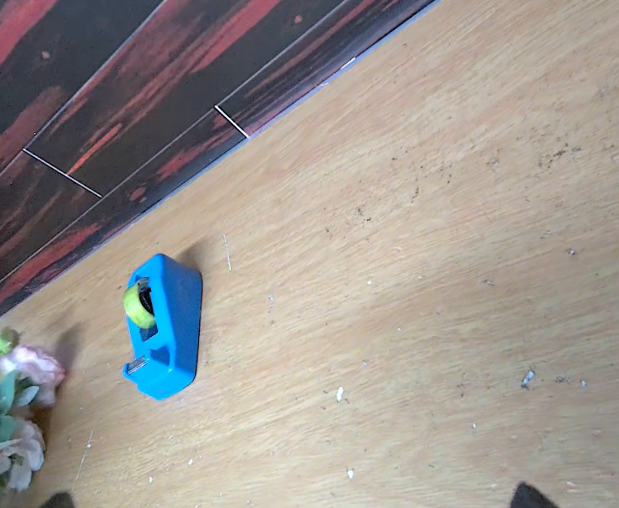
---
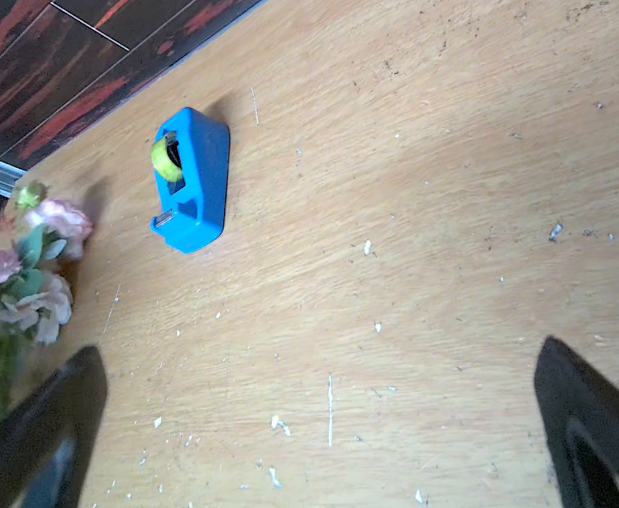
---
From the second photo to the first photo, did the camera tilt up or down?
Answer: up
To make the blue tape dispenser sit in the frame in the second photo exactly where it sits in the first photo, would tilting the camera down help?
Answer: no
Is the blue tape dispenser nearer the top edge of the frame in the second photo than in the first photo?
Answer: yes
